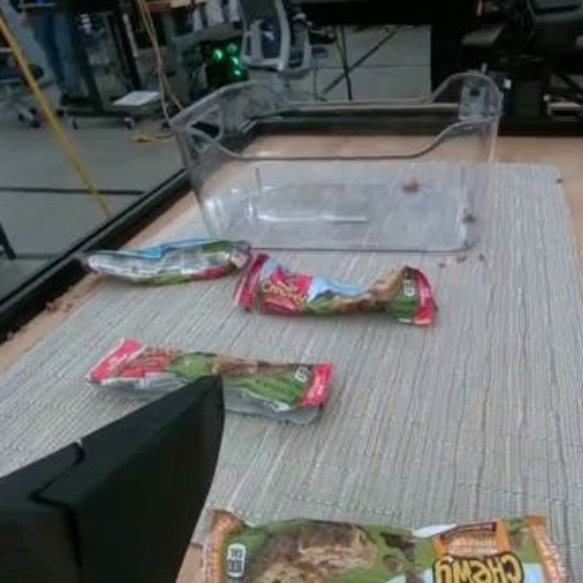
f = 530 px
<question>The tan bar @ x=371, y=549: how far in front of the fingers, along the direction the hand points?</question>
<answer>5.7 centimeters forward.</answer>
